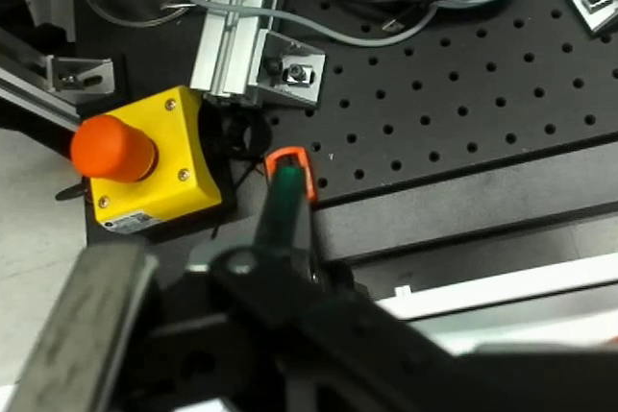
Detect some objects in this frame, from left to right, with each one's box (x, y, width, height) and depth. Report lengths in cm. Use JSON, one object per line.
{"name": "metal angle bracket", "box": [46, 56, 70, 48], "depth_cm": 52.5}
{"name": "metal angle bracket", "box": [248, 29, 78, 80], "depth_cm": 48.2}

